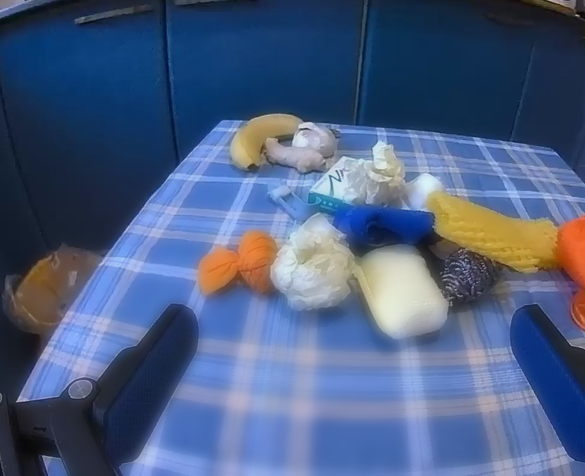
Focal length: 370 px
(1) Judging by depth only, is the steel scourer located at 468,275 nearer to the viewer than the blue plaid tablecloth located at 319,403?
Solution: no
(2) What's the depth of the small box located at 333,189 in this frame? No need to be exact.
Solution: 366 mm
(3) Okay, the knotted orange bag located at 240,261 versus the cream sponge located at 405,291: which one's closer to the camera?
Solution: the cream sponge
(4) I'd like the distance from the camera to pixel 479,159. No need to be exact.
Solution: 458 mm
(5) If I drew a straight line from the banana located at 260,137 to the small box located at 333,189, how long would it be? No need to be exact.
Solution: 147 mm
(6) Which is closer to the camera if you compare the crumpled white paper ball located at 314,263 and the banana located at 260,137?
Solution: the crumpled white paper ball
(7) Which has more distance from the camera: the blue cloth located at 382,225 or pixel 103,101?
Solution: pixel 103,101
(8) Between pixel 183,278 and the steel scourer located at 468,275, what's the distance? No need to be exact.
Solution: 220 mm
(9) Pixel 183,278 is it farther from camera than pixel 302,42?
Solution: no
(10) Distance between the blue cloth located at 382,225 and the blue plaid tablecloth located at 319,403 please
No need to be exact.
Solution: 137 mm
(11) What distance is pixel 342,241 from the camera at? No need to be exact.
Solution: 284 mm
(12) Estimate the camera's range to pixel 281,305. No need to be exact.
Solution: 273 mm
